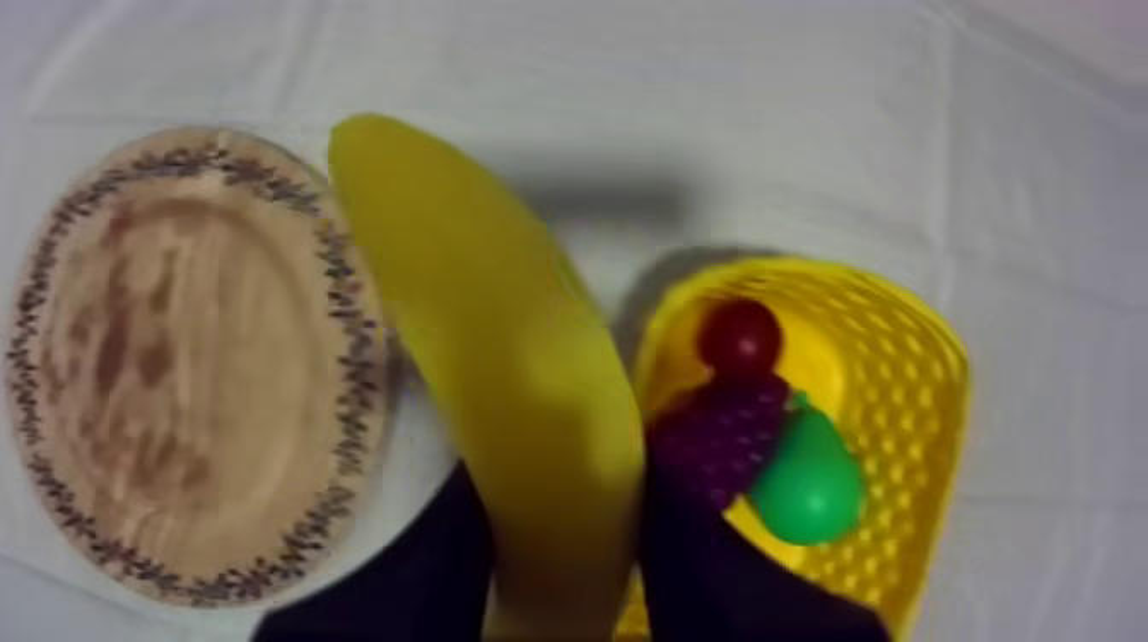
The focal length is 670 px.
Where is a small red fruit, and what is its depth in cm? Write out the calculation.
Pixel: (742, 337)
Endpoints: (697, 338), (781, 338)
Apparent size = 781 − 697 = 84 px
Physical size ≈ 4.6 cm
Depth = focal length × physical size / apparent size = 670 × 4.6 / 84 = 36.7 cm
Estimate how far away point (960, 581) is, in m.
0.41
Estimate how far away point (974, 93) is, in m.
0.42
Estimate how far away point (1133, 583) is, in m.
0.43
